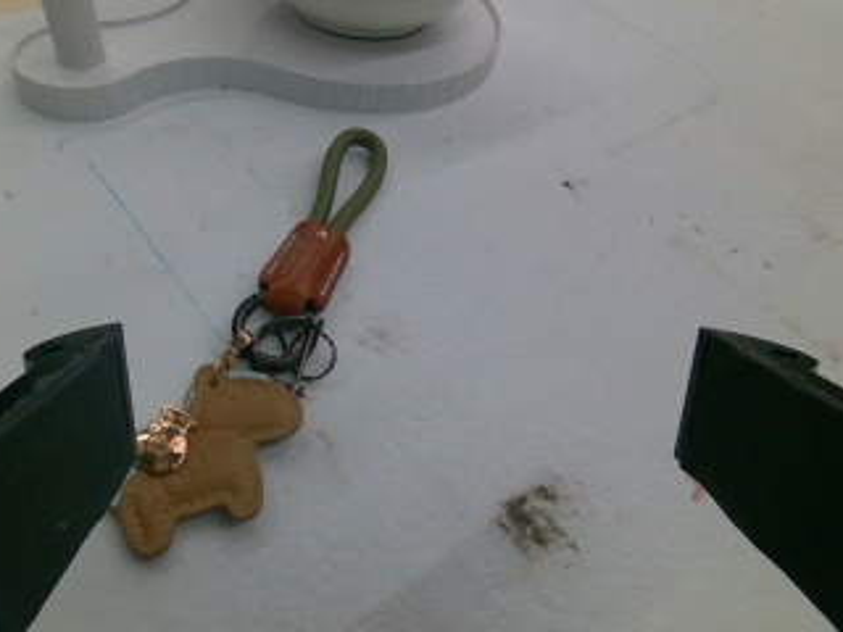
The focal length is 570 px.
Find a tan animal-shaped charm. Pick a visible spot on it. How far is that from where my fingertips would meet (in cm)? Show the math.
Where the fingertips would meet: pixel (396, 353), depth ≈ 11.4 cm
Tan animal-shaped charm: pixel (193, 480), depth ≈ 15.5 cm
Ahead = object depth - fingertip depth = 15.5 - 11.4 = 4.1 cm
Right of the fingertips ≈ -5.2 cm
Down from the fingertips ≈ 3.7 cm
Distance = sqrt(ahead^2 + right^2 + down^2) = sqrt(4.1^2 + (-5.2)^2 + 3.7^2) = 7.6 cm
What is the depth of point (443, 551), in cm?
15.6
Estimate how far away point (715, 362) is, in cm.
8.8
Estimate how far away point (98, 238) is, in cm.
20.9
